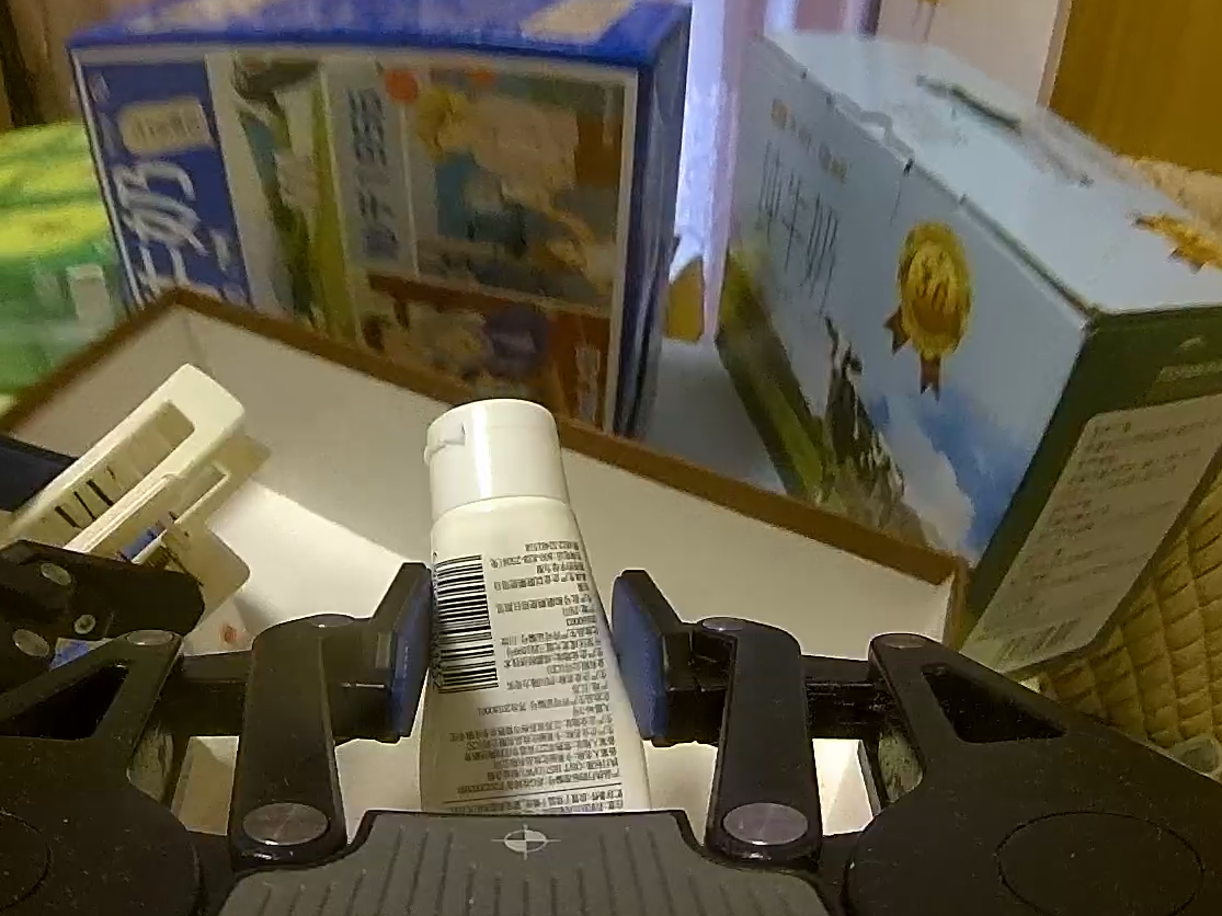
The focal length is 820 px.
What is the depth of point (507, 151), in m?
0.29
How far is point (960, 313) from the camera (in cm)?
23.9
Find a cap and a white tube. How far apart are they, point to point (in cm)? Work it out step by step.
Cap: pixel (492, 446), depth ≈ 14.4 cm
White tube: pixel (528, 723), depth ≈ 11.9 cm
Gap in the image plane ≈ 4.2 cm
Depth gap = 14.4 - 11.9 = 2.5 cm
Straight-line distance = √(gap in the image plane² + depth gap²) = √(4.2² + 2.5²) = 4.9 cm
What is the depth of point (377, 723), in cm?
9.4
